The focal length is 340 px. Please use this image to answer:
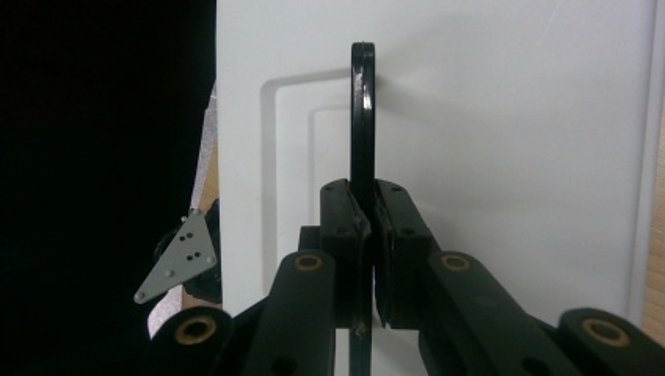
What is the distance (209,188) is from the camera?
0.502 meters

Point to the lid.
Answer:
[508, 157]
